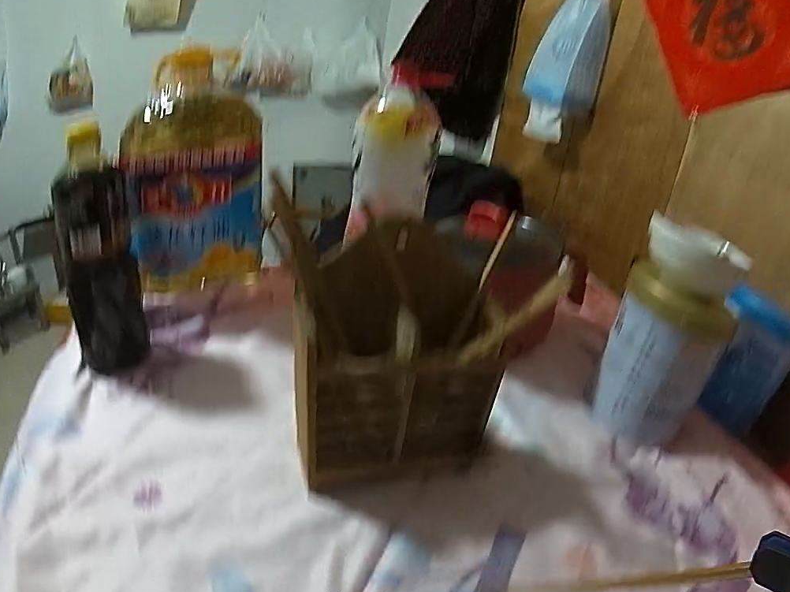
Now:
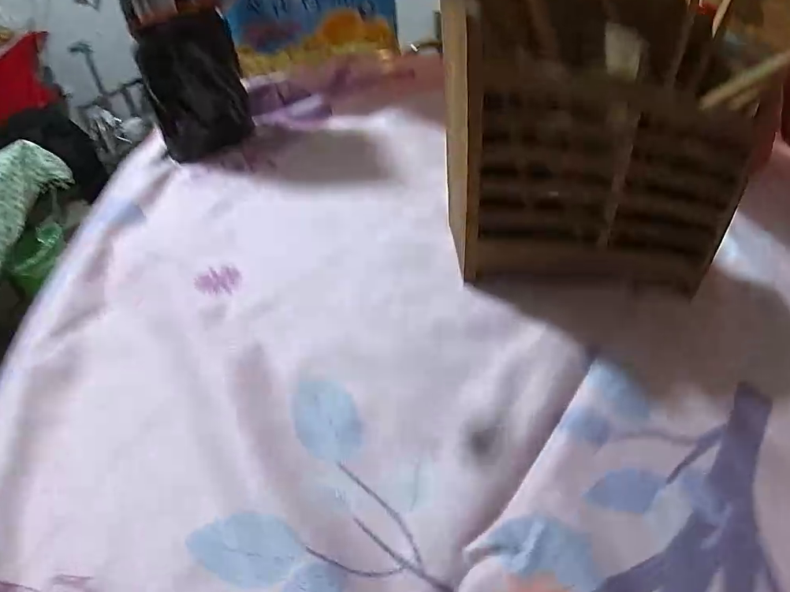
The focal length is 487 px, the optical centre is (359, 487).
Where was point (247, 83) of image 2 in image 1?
[145, 304]
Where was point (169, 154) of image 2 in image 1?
[86, 363]
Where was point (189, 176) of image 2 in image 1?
[106, 392]
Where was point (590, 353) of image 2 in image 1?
[391, 529]
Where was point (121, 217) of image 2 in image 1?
[61, 427]
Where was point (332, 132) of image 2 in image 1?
[212, 356]
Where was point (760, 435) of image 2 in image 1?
[514, 559]
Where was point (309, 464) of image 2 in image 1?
out of view
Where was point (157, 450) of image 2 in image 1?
out of view
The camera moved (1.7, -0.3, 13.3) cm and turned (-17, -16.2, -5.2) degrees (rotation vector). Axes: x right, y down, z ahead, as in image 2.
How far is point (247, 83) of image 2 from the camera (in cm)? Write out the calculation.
Same point in image 1: (145, 304)
Lens distortion: too large to triangulate
Depth by eye: about 32.4 cm
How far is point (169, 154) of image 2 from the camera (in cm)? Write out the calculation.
Same point in image 1: (86, 363)
Lens distortion: too large to triangulate
Depth by eye: about 32.5 cm
